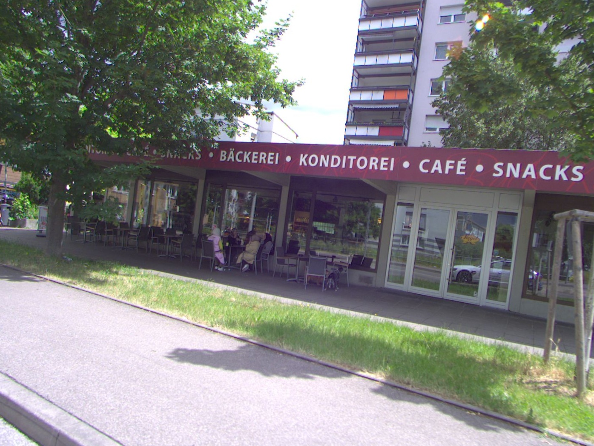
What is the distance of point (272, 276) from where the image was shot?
1302 cm

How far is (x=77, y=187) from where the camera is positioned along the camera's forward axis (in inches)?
362

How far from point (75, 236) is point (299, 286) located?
1271cm

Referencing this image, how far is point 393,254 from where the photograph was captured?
1246cm

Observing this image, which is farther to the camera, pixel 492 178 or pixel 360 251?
pixel 360 251

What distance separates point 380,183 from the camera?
10921mm

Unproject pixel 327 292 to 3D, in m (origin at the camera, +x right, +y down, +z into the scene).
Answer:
(0.80, 1.76, 10.90)

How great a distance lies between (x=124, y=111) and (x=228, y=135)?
8.71 ft

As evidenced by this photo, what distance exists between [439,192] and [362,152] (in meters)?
3.17

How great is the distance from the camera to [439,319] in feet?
29.2

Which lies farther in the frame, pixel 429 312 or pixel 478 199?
pixel 478 199

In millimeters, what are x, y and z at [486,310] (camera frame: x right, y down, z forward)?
(4884, 2170, 10558)

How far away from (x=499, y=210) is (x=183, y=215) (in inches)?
603

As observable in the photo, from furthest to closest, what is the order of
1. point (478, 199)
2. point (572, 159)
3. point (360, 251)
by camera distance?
1. point (360, 251)
2. point (478, 199)
3. point (572, 159)

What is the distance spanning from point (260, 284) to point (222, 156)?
3.57 meters

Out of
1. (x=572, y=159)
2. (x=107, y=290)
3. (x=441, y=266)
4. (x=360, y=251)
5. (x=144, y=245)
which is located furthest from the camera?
(x=144, y=245)

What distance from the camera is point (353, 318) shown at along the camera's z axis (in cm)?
750

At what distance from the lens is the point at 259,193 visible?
1902 centimetres

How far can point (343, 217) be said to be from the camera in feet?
60.7

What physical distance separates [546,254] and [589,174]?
8915mm

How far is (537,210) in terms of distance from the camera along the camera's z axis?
1051 cm

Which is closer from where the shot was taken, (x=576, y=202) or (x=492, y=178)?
(x=492, y=178)

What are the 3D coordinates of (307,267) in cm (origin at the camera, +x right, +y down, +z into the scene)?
(28, 115, 1130)
